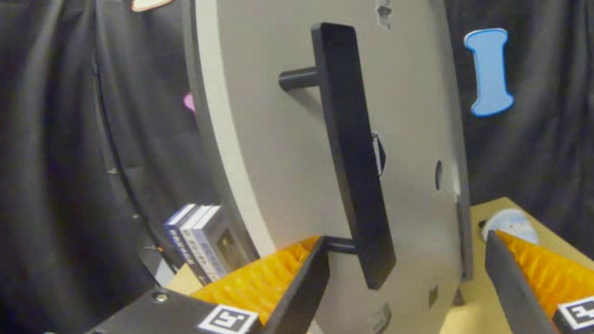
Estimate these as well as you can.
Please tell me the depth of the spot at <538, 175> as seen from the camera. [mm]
The depth is 880 millimetres.
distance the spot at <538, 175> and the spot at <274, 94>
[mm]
The distance is about 1114 millimetres.
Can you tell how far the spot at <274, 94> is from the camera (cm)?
About 14.6 centimetres.
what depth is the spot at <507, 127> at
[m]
It's 0.839 metres away.
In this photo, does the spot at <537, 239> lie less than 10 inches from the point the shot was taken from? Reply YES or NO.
NO
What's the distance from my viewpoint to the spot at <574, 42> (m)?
The depth is 0.700 metres.
